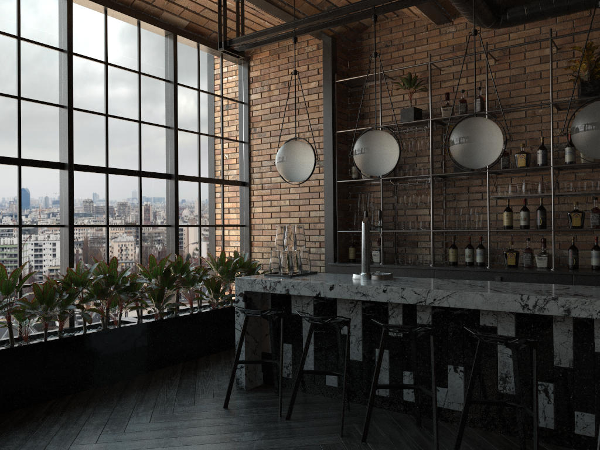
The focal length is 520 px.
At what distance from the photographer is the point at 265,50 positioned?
651 centimetres

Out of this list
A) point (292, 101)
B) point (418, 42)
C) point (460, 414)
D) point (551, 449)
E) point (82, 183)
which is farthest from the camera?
point (292, 101)

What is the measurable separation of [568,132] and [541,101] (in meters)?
0.41

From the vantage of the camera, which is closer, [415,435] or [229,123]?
[415,435]

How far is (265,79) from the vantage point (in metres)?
6.52

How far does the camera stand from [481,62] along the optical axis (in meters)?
5.38

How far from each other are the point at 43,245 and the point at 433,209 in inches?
146

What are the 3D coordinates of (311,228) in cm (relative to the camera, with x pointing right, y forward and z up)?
(13, 611, -4)

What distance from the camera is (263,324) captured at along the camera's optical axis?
4299 millimetres

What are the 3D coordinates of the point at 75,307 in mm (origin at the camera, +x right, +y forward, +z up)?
(-1714, 3963, -628)

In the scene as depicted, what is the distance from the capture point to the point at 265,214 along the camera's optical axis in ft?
21.4

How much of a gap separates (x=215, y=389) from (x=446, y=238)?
9.54 feet

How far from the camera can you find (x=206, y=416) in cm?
358

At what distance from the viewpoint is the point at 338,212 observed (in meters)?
6.06

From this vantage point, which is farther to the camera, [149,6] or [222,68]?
[222,68]

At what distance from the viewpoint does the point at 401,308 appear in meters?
3.59

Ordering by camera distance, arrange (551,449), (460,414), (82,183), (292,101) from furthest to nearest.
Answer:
(292,101) → (82,183) → (460,414) → (551,449)

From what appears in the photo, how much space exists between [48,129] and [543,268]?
182 inches

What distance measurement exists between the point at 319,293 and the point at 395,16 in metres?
3.70

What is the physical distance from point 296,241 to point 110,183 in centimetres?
204

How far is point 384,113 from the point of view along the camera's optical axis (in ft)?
19.7

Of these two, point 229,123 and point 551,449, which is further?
point 229,123

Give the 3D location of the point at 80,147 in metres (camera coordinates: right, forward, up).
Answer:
(-2.03, 4.81, 0.72)
